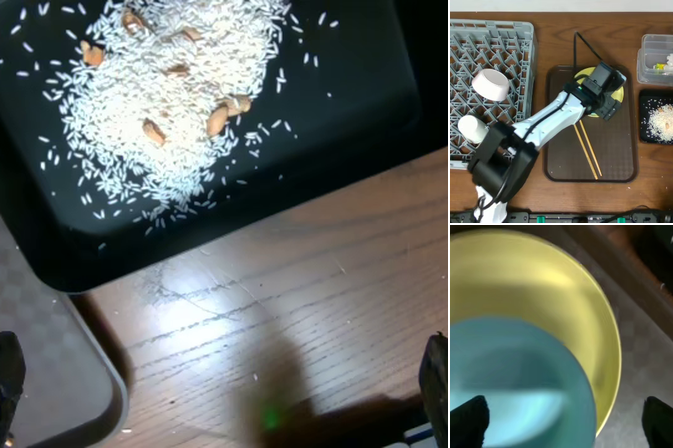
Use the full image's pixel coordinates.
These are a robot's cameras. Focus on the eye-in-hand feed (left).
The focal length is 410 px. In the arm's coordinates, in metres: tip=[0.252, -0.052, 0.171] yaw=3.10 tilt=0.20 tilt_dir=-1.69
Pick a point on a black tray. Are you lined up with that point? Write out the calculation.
Black tray: at (407, 112)
Spot straight below the gripper: (214, 213)
Gap right in the image: about 0.124 m
Gap up in the image: about 0.066 m
Image right, in the arm's axes = (cos(yaw), sin(yaw)) = (cos(3.10), sin(3.10)) = (-0.999, 0.042)
Image up, in the arm's axes = (-sin(yaw), cos(yaw)) = (-0.042, -0.999)
Move = gap right * image right + gap up * image up = 0.124 * (-0.999, 0.042) + 0.066 * (-0.042, -0.999) = (-0.127, -0.061) m
Goal = tip + move = (0.252, -0.052) + (-0.127, -0.061) = (0.125, -0.113) m
Length of the move = sqrt((-0.127)^2 + (-0.061)^2) = 0.141 m
Lined up (within 0.02 m)? 0.141 >= 0.02, so no
